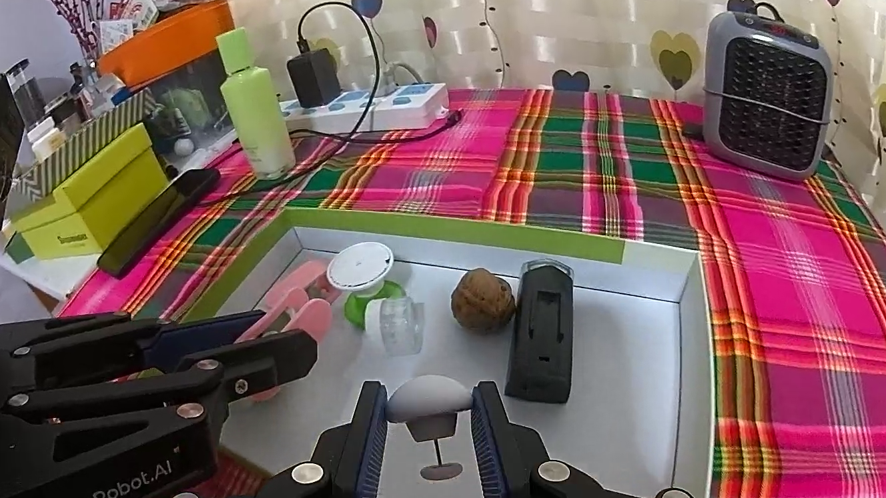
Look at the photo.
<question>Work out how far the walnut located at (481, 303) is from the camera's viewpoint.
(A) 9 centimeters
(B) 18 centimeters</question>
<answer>B</answer>
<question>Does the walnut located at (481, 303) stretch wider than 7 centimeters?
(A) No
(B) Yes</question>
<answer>A</answer>
